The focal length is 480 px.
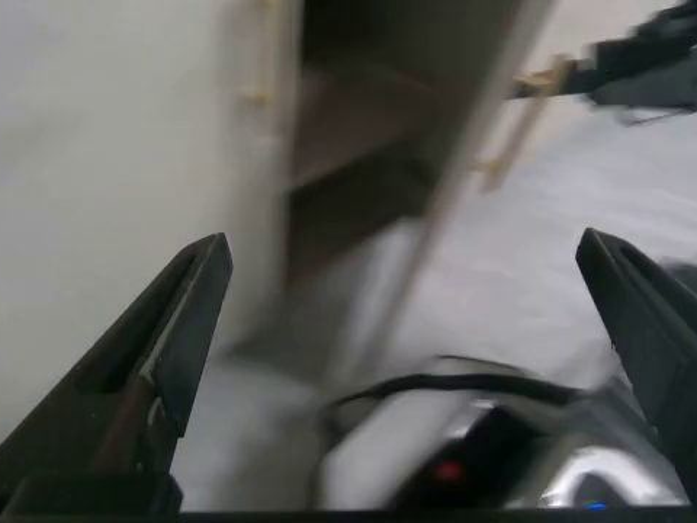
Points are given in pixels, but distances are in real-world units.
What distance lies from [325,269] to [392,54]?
442mm

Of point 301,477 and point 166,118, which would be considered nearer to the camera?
point 166,118

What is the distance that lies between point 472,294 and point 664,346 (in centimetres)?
100.2

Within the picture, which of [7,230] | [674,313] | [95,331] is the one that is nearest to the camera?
[674,313]

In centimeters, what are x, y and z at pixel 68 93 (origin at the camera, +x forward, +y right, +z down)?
(31.1, -18.0, -10.8)

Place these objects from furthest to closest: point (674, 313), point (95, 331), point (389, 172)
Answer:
point (389, 172) → point (95, 331) → point (674, 313)

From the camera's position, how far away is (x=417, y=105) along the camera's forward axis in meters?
0.78

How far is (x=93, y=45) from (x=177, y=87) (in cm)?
7.2

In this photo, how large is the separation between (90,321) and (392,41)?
671 mm

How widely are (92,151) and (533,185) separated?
1165mm

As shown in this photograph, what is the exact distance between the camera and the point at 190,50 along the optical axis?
34.5cm

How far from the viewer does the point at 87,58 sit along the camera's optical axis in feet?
0.99

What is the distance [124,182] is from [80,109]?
0.282 ft

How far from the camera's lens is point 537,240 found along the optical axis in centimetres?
118.4

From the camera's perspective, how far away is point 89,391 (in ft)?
0.25

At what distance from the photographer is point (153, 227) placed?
47.2cm

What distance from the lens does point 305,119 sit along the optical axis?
69.2 cm

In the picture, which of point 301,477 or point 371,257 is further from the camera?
point 371,257

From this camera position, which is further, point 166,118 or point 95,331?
point 95,331

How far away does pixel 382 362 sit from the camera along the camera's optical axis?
942 mm

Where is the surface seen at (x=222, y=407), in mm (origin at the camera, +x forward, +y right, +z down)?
(843, -222, 259)

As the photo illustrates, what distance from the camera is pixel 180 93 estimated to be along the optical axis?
14.55 inches

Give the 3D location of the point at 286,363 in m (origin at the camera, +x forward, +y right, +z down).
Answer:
(0.906, -0.117, 0.195)
